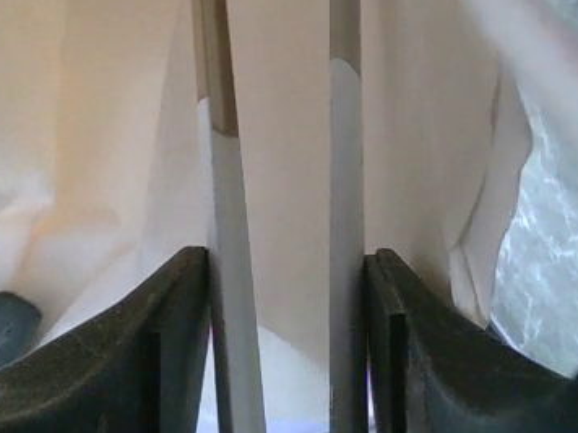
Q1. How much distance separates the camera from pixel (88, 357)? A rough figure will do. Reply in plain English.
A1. Relative to the camera, pixel (88, 357) sits at a depth of 9 centimeters.

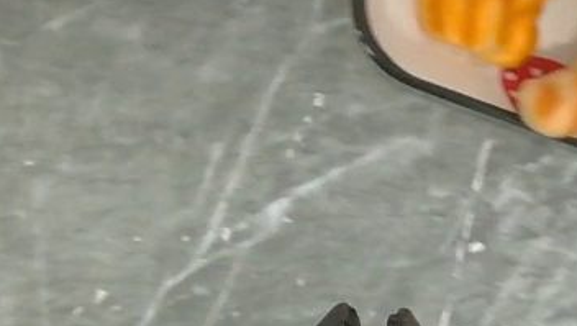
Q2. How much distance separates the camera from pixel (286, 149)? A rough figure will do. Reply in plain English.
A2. Relative to the camera, pixel (286, 149) sits at a depth of 37 centimeters.

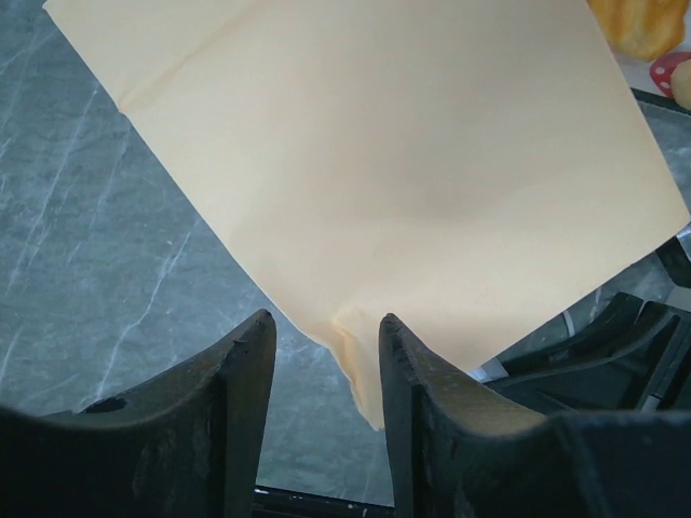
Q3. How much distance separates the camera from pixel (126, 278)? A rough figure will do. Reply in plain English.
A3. Relative to the camera, pixel (126, 278) sits at a depth of 36 centimeters.

